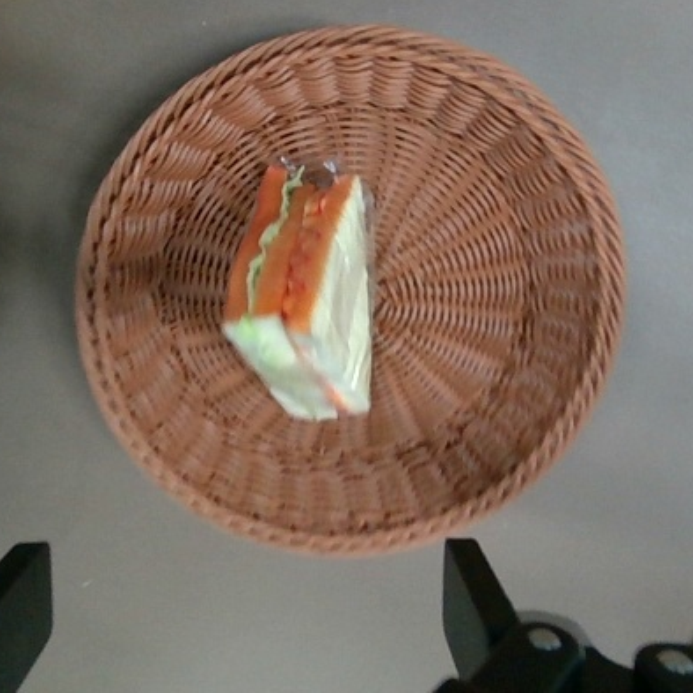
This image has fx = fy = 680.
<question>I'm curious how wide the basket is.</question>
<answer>11.3 inches</answer>
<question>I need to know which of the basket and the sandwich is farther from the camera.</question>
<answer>the basket</answer>
